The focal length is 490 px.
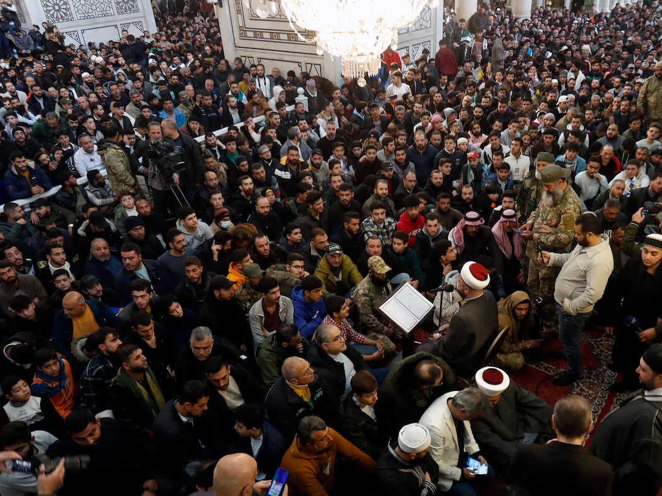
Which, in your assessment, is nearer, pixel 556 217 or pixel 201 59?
pixel 556 217

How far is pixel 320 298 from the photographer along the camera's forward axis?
376 cm

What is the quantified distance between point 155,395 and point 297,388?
3.22ft

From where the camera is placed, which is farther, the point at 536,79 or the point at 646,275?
the point at 536,79

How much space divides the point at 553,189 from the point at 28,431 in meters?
3.89

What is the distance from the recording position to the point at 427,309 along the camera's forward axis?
3.49 m

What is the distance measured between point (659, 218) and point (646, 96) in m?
4.43

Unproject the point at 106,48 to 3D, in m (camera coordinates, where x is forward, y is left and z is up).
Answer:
(13.98, 6.01, 5.39)

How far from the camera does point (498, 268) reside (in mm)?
4373

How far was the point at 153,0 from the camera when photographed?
2181cm

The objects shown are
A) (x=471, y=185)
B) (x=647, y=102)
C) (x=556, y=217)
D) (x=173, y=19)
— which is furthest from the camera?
(x=173, y=19)

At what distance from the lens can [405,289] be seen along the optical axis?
3.56 m

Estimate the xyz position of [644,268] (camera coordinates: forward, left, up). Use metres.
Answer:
(3.51, -2.35, -0.16)

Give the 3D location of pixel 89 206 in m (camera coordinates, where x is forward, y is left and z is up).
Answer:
(5.75, 2.68, 0.46)

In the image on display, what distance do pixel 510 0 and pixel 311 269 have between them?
19291 millimetres

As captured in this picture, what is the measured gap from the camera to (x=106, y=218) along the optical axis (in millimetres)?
5455

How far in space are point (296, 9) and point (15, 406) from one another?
9.82 ft

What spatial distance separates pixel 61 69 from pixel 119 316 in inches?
378

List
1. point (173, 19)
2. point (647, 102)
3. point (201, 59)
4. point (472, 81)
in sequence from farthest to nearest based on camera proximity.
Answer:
point (173, 19), point (201, 59), point (472, 81), point (647, 102)

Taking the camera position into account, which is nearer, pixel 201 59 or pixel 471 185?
pixel 471 185

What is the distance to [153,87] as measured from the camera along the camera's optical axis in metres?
10.7

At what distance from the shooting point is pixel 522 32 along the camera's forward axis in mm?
14670

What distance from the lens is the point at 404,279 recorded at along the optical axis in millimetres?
4373
